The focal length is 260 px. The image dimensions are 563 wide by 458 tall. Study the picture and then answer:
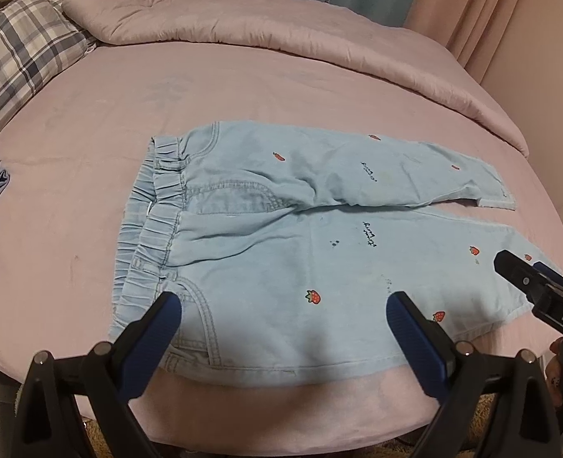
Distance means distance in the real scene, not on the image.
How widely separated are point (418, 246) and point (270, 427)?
9.76 inches

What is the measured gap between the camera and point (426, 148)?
14.63 inches

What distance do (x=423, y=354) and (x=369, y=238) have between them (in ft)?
0.659

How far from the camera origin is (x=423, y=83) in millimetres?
542

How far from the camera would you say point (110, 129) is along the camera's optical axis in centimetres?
29.3

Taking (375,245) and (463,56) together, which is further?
(463,56)

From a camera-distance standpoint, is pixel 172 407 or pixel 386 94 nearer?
pixel 172 407

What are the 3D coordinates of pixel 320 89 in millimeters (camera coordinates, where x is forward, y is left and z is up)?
(452, -78, 277)

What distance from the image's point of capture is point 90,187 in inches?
9.30

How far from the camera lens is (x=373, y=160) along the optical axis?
1.000 ft

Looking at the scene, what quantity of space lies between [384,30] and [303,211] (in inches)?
44.47

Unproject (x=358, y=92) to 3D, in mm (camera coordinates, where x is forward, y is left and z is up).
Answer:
(485, -167, 299)

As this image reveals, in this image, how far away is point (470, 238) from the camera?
302 millimetres

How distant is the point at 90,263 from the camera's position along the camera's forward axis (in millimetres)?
193

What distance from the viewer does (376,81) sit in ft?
1.800

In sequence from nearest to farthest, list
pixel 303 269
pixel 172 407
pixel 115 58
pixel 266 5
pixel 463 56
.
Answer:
1. pixel 172 407
2. pixel 303 269
3. pixel 115 58
4. pixel 266 5
5. pixel 463 56

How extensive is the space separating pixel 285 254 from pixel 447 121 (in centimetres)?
60.7

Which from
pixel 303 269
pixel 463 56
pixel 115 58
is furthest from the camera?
pixel 463 56

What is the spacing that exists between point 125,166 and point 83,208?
7.5 cm

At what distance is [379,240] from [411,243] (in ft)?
0.151

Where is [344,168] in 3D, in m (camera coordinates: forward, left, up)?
(0.273, -0.070, 0.067)

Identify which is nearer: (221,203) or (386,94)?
(221,203)

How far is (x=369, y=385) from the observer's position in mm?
182
